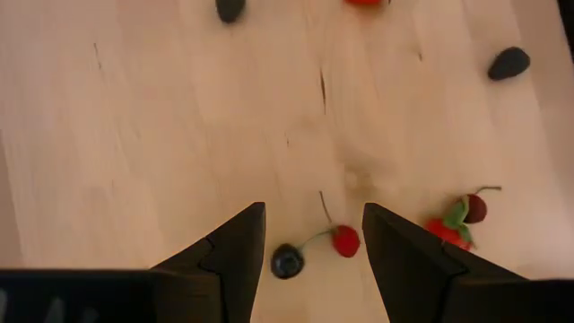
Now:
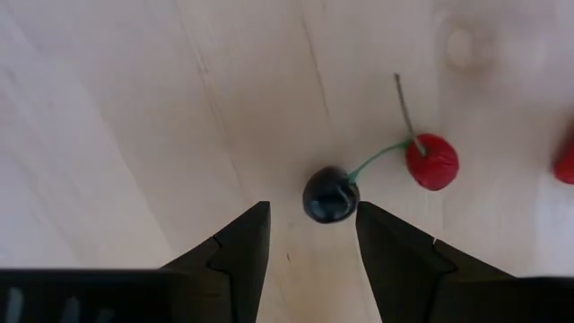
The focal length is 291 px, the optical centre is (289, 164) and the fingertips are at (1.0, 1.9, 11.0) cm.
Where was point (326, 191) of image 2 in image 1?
[284, 257]
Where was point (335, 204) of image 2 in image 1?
[290, 264]
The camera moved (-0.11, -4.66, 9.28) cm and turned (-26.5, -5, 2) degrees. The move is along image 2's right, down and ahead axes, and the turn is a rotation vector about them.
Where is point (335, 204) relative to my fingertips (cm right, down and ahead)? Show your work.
In image 1: (290, 264)
Lens distortion: small
Without the rotation = (290, 264) rotated by (26.5, 5, -2) degrees = (316, 125)
Disparity in y = 125 - 204 = -79 px
Pixels from centre = 125 - 164 = -39 px
Depth = (focal length · move down - pixels from centre · move ahead) / disparity = (291 · (-4.66) - (-39) · 9.28) / (-79) = (-1356.06 - (-361.92)) / (-79) = -994.14 / (-79) = 12.6 cm
Right of the camera = (x - centre x) · depth / focal length = (335 - 289) · 12.6 / 291 = 2.0 cm
Down from the camera = (y - centre y) · depth / focal length = (204 - 164) · 12.6 / 291 = 1.7 cm
From the fingertips = (right, down, depth) - fingertips = (2.0, 1.7, 12.6) - (1.0, 1.9, 11.0) = (1.0, -0.2, 1.6) cm
Between the fingers? no
